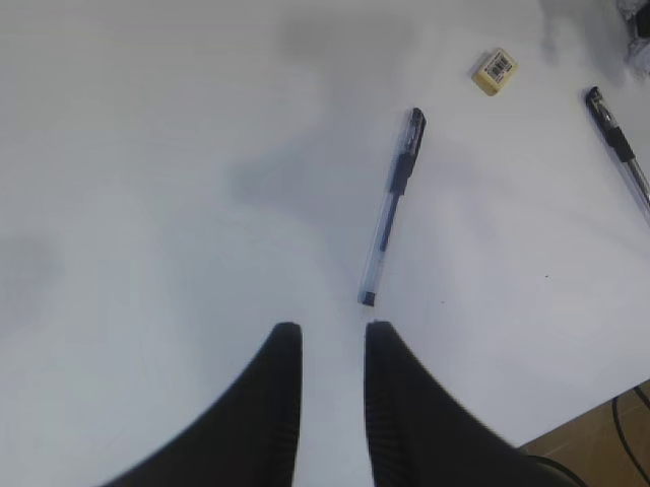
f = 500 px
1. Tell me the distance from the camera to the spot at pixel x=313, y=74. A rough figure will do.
About 354 millimeters
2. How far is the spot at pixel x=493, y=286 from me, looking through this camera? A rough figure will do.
About 367 millimeters
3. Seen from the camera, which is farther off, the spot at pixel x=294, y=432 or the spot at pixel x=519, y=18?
The spot at pixel x=519, y=18
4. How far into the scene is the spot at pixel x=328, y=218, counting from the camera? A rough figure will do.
About 339 millimeters
